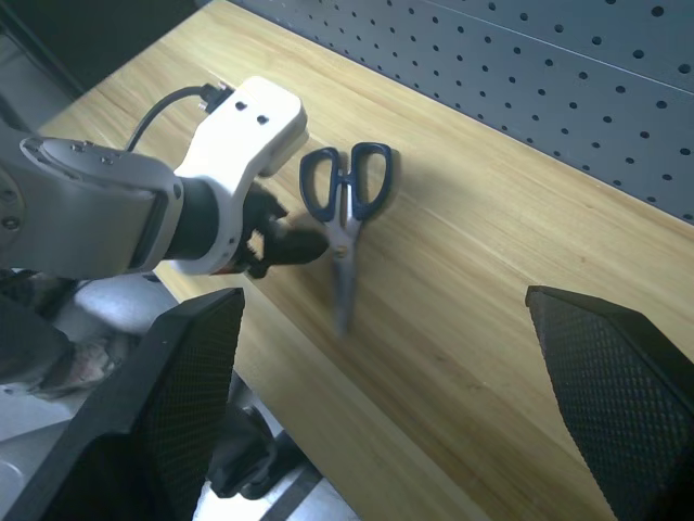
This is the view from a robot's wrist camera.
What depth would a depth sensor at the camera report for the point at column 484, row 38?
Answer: Around 11.5 in
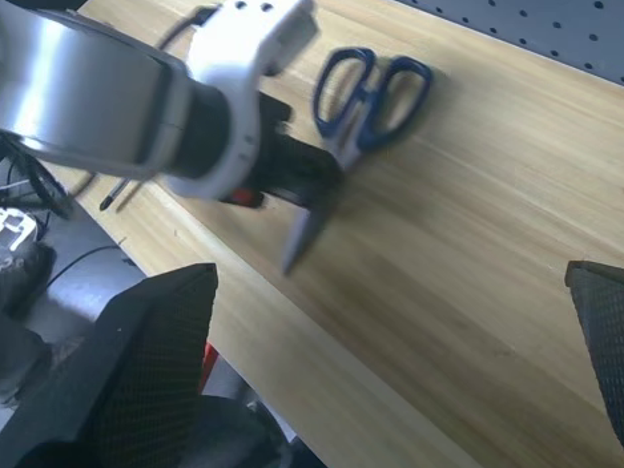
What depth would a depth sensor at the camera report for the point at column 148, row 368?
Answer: Around 2.9 in
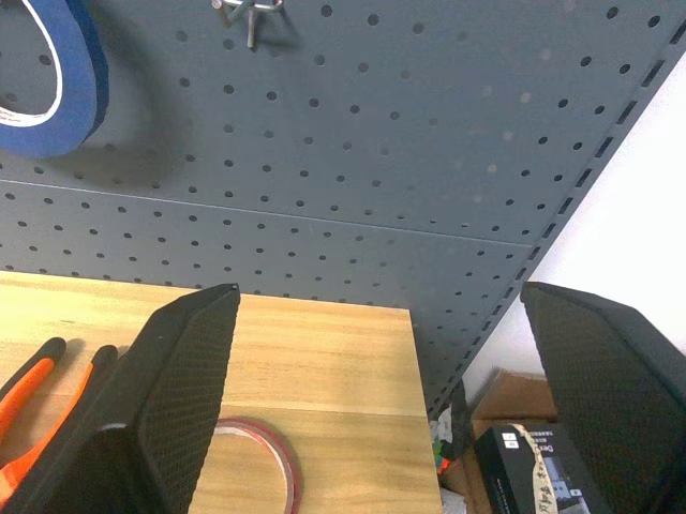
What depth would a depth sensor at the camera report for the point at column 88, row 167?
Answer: Around 10.5 in
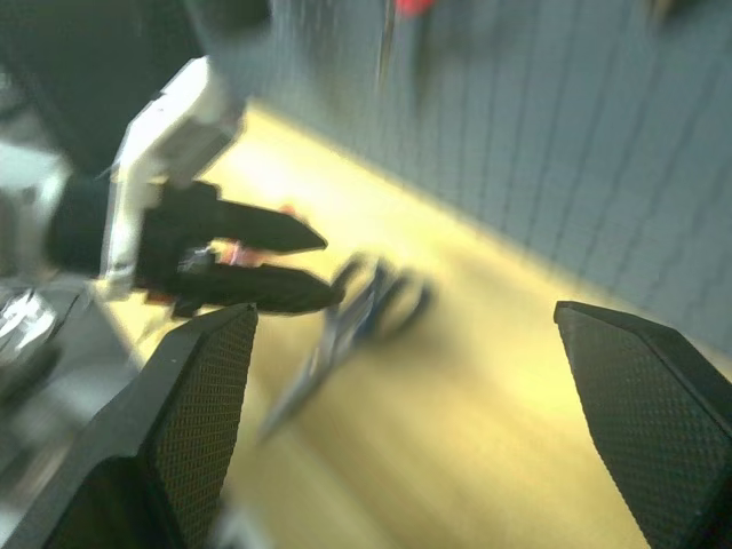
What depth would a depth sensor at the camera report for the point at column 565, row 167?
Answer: Around 10.8 in
